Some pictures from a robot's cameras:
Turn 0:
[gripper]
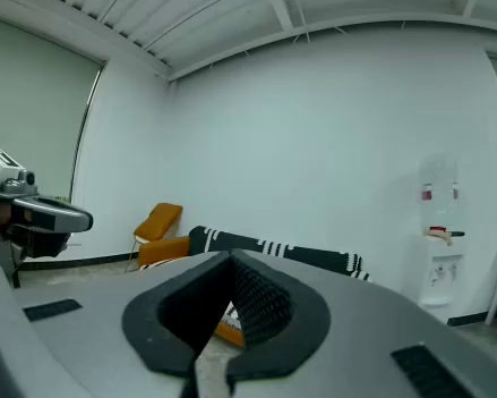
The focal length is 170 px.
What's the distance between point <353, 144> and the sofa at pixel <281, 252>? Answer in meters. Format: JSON {"estimate_m": 1.02}
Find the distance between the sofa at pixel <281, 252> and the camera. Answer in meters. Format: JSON {"estimate_m": 1.38}
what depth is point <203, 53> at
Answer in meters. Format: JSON {"estimate_m": 1.67}
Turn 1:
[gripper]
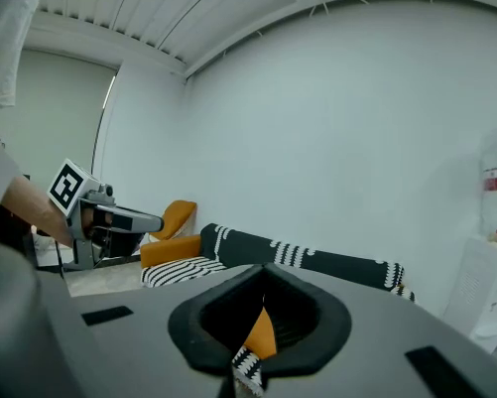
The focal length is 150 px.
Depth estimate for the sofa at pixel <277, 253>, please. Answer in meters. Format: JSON {"estimate_m": 0.95}
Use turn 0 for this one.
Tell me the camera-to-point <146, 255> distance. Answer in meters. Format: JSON {"estimate_m": 1.29}
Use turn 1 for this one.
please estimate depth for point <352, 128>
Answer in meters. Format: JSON {"estimate_m": 0.70}
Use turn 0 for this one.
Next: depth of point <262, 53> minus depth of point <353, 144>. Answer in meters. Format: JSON {"estimate_m": 0.34}
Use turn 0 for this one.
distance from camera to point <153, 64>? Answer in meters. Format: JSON {"estimate_m": 1.73}
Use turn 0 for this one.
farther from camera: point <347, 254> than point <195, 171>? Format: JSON {"estimate": false}
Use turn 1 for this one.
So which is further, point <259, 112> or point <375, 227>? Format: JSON {"estimate": "point <259, 112>"}
